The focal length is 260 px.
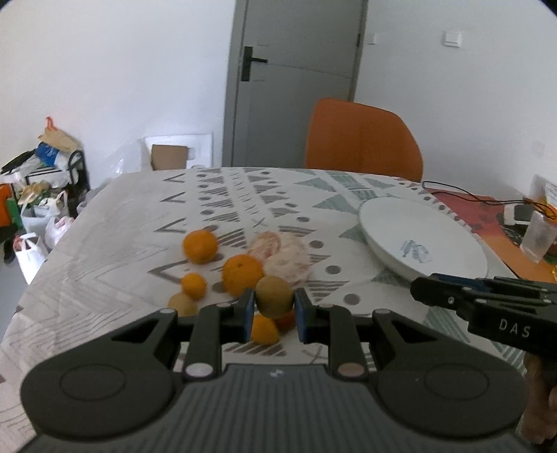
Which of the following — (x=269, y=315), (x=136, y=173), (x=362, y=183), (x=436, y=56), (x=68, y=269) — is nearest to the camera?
(x=269, y=315)

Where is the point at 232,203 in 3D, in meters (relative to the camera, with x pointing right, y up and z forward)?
(-0.066, 0.045, 0.381)

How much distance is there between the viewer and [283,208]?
37.7 cm

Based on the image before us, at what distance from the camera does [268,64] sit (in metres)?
1.369

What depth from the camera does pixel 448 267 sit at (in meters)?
0.302

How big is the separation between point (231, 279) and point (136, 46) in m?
1.658

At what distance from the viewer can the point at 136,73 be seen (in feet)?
3.892

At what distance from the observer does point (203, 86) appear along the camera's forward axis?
1.361 m

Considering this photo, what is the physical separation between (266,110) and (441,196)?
1.285 meters

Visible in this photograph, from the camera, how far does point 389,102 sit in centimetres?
126.8

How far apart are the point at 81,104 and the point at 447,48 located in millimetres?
2080

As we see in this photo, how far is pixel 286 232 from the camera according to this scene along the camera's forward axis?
11.91 inches

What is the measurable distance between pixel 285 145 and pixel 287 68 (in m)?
0.535

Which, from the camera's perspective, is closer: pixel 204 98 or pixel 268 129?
pixel 204 98

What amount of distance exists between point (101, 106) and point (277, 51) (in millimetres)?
1167

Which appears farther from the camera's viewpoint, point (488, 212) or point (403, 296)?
point (488, 212)

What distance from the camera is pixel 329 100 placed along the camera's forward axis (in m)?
0.741

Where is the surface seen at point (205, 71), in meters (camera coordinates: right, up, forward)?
(-0.431, 0.979, 1.307)

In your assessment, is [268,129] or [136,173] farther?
[268,129]

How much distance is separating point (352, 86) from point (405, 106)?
0.557 meters

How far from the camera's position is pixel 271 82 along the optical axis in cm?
144.2

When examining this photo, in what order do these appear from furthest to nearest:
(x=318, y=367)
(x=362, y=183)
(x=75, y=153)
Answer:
1. (x=75, y=153)
2. (x=362, y=183)
3. (x=318, y=367)

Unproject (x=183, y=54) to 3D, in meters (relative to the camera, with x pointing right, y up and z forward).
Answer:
(-0.558, 1.067, 1.210)
